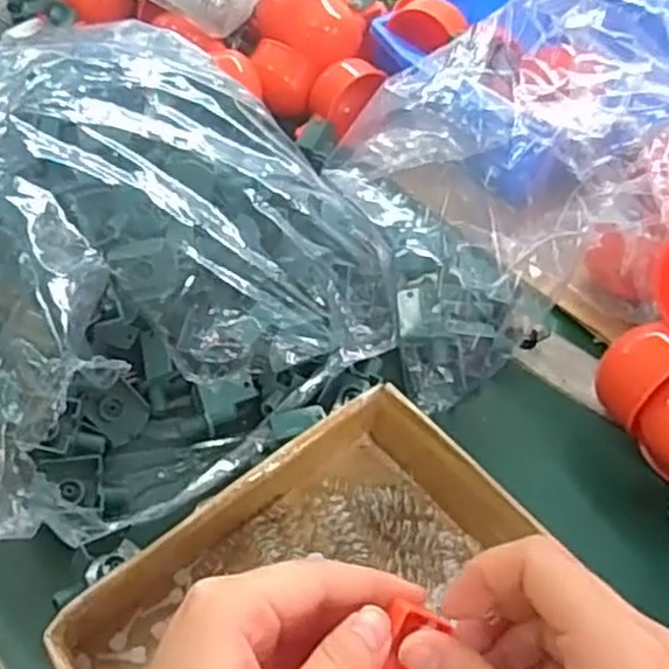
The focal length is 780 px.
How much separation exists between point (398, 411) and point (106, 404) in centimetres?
15.3

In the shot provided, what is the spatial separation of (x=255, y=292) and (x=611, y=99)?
0.232 m

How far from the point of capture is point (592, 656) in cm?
23.4

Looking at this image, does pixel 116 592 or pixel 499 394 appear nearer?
pixel 116 592

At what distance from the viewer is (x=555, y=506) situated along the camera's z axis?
430 millimetres

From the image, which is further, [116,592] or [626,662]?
[116,592]

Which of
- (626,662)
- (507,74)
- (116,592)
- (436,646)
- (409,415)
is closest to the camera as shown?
(626,662)

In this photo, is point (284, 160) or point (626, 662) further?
point (284, 160)

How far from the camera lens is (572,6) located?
427 millimetres

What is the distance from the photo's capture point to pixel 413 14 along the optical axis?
568mm

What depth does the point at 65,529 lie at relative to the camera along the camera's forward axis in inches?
13.94

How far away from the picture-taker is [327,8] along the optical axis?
1.906ft

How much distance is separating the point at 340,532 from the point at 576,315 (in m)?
0.233

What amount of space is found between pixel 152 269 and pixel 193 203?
0.041 m

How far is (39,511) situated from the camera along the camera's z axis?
13.46 inches

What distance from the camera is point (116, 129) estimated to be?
0.417 metres

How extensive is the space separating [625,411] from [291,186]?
21.8 centimetres

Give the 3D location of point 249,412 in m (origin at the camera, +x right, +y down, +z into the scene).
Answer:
(-0.047, 0.042, 0.431)

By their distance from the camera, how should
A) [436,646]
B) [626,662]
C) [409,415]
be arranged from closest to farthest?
1. [626,662]
2. [436,646]
3. [409,415]

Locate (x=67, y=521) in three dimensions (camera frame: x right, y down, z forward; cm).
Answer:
(-12.1, 8.4, 35.6)

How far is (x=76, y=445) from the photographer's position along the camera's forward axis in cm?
38.2

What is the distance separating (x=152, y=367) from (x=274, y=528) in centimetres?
11.2

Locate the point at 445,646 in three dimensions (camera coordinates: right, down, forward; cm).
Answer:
(3.6, 10.1, 26.7)
